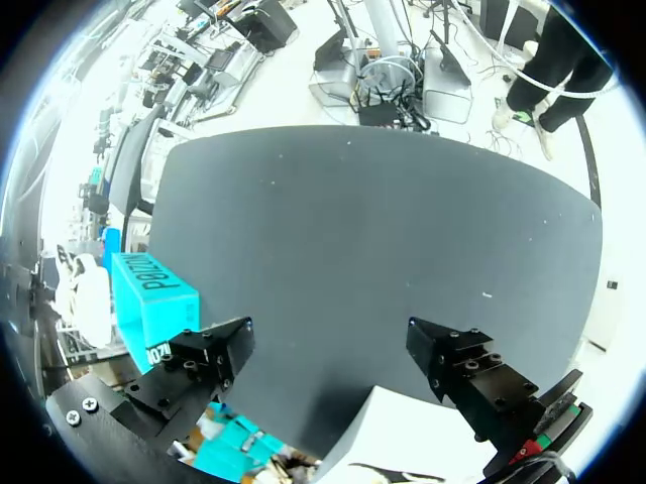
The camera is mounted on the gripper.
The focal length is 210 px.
More than 0.2 m between the camera and the point at column 170, row 295?
yes
Checking: how far is the point at column 272, row 286 from my camera right now? Measure in m. Roughly is fine.
Measured from the camera, the point at column 272, row 286 is 0.35 m away.
Find out if the point at column 421, row 255 is farther than 0.42 m from the camera
no
how far away is the point at column 427, row 145 from the camera in this shot
Measure in m. Roughly is fine.
The range from the camera to the point at column 427, row 145 is 0.26 m.
Could you work out the distance between the point at column 170, row 295 and the point at column 419, row 112? Measure in m. Roughly is fine.
The direct distance between the point at column 170, row 295 and the point at column 419, row 112 works out to 1.21 m.
